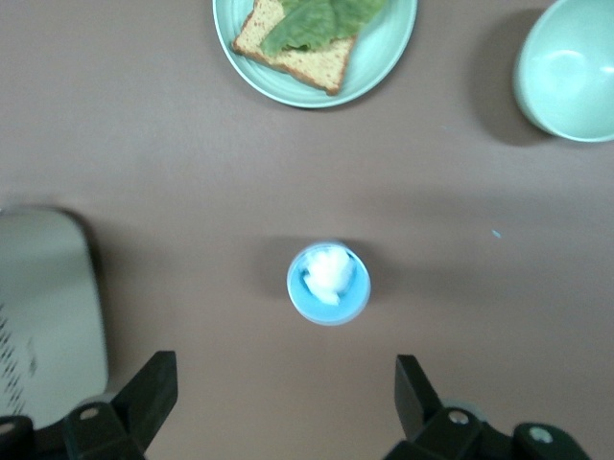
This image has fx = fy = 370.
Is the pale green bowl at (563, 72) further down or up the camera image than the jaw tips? up
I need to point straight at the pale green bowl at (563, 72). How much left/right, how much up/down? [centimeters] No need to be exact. 27 centimetres right, then 21 centimetres up
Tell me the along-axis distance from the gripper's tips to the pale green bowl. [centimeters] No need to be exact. 23 centimetres
